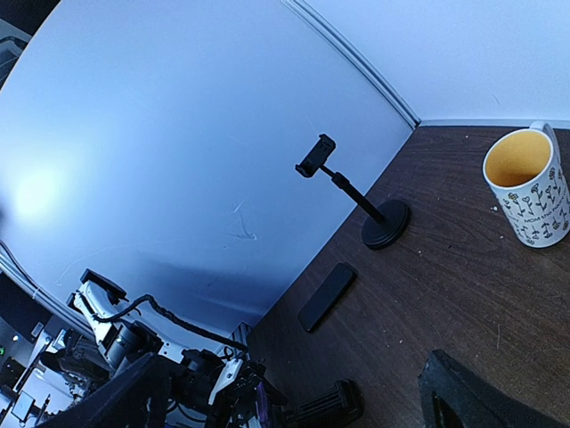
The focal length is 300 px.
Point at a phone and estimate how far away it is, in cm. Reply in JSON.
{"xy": [339, 280], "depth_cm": 56.7}
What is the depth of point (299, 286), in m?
0.685
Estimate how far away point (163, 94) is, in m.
0.611
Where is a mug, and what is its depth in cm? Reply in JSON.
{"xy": [523, 174], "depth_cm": 28.7}
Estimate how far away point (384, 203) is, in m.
0.602
